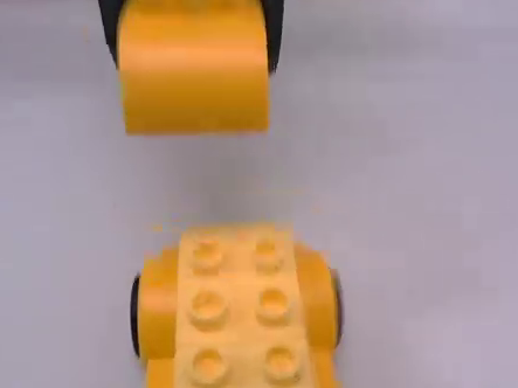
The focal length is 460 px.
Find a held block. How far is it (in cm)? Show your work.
Location: (195, 74)
Edge pixels: (117, 52), (267, 52)
Size in the image = 267 - 117 = 150 px
Actual size ≈ 3.2 cm
Distance = focal length * actual size / size in the image = 460 * 3.2 / 150 = 9.8 cm
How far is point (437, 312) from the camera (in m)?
0.165
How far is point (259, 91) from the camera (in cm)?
10.1
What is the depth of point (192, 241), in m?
0.132
